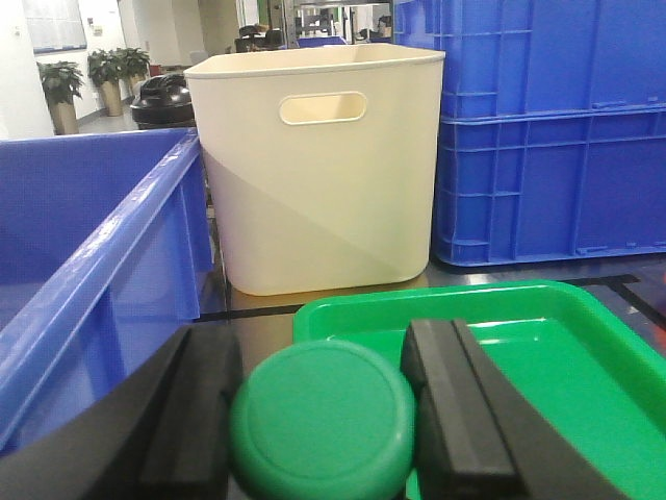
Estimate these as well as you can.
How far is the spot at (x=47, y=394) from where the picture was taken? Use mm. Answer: 208 millimetres
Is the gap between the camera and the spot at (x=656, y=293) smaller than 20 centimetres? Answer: no
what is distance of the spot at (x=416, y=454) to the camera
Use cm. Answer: 9.3 centimetres
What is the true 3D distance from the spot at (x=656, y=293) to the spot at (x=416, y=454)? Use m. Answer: 0.513 metres
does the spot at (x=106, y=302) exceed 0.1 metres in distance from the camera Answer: yes
